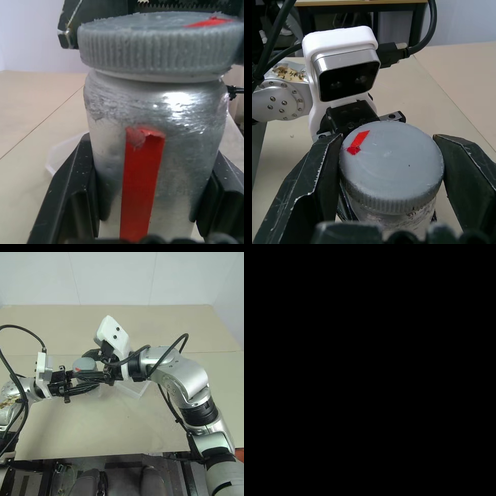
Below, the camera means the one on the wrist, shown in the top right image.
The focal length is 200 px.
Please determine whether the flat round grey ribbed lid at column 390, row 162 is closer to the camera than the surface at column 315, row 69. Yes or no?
Yes.

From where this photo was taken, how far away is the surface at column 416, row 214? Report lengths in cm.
8.1

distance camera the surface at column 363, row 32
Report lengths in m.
0.130

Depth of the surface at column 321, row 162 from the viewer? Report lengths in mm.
71

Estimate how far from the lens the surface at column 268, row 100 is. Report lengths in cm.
21.3

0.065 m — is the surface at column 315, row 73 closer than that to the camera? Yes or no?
No.

